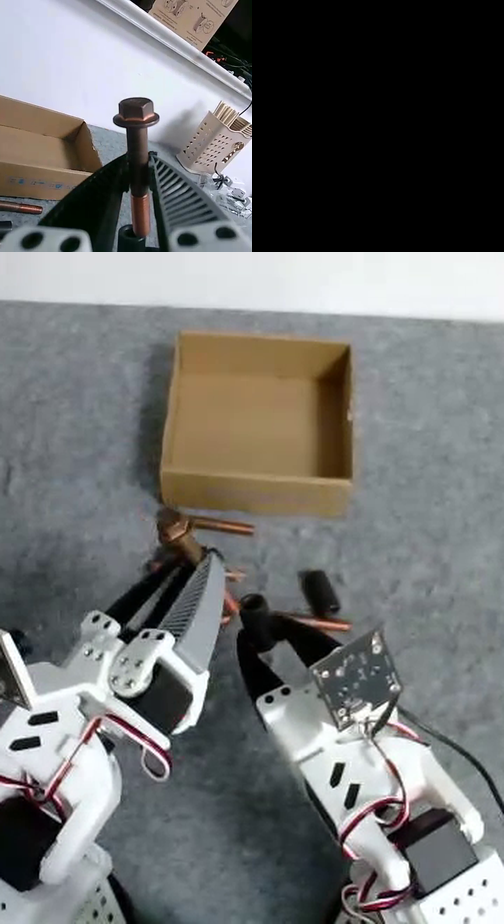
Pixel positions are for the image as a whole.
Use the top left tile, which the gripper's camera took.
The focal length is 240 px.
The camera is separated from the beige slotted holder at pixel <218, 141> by 647 millimeters.
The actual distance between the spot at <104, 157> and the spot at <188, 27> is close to 351 millimeters.
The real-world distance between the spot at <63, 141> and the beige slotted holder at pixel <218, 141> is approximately 421 millimeters.
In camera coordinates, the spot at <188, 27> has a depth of 543 millimeters.
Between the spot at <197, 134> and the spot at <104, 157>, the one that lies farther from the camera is the spot at <197, 134>.
